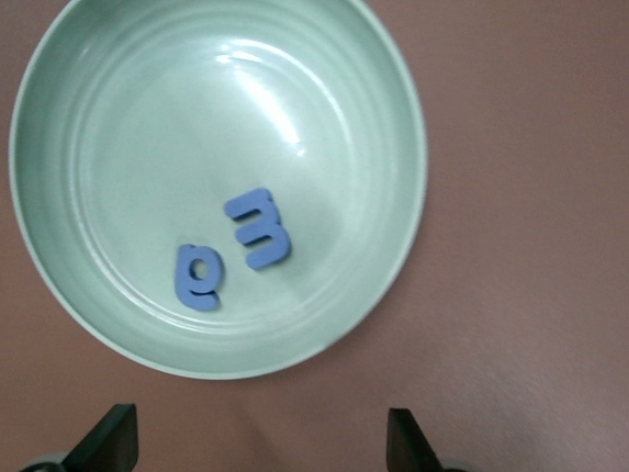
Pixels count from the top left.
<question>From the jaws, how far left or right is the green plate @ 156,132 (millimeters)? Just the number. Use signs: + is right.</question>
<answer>-59</answer>
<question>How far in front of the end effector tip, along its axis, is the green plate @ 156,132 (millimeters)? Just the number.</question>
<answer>68</answer>
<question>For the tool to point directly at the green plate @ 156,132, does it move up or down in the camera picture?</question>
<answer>up</answer>
